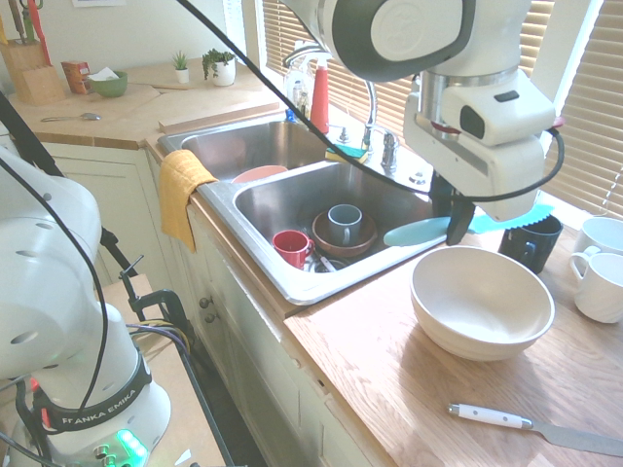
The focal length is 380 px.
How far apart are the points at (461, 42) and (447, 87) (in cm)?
5.2
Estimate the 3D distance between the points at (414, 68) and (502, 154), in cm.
10.5
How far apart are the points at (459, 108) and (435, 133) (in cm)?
8.7
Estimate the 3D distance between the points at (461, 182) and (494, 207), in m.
0.053
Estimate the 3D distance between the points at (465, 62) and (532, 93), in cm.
6.3
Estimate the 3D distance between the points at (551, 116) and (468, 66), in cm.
8.0
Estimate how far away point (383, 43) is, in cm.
28.3
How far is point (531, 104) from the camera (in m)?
0.318
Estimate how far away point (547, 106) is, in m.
0.317
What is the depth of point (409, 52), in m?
0.289
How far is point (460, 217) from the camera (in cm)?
45.4
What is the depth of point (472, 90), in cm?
33.2
